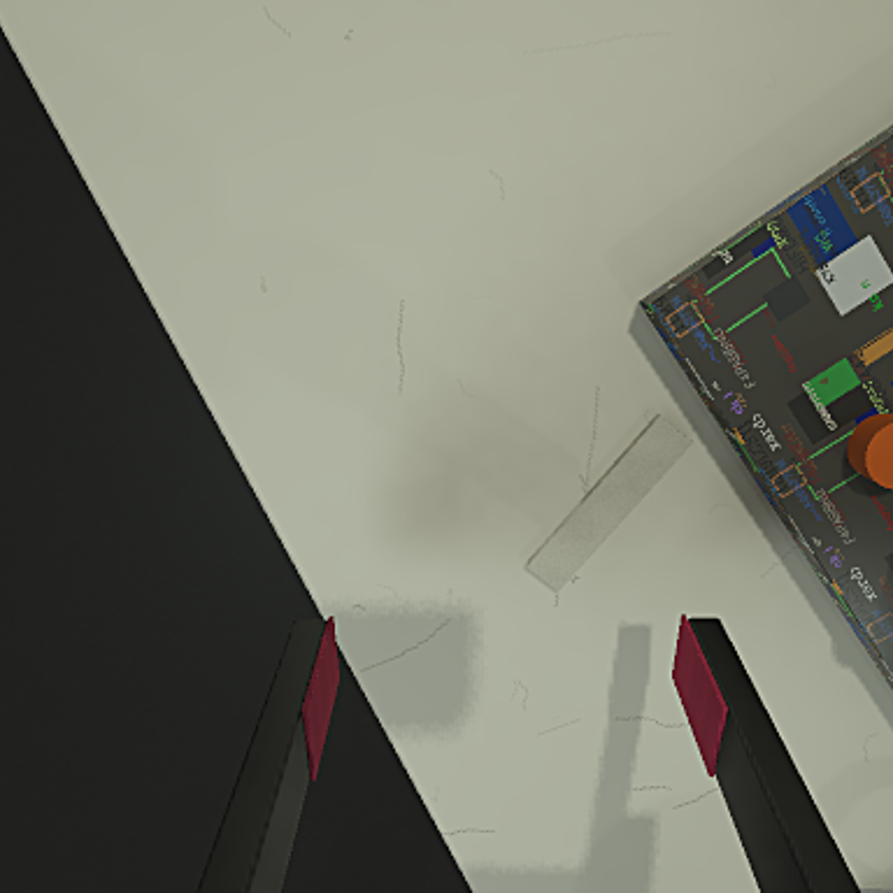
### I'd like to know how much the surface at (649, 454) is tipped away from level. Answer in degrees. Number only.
1

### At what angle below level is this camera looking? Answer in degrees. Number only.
76

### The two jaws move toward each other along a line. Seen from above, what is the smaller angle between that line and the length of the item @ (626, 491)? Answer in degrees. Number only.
52

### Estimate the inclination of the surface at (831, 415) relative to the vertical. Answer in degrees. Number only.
90

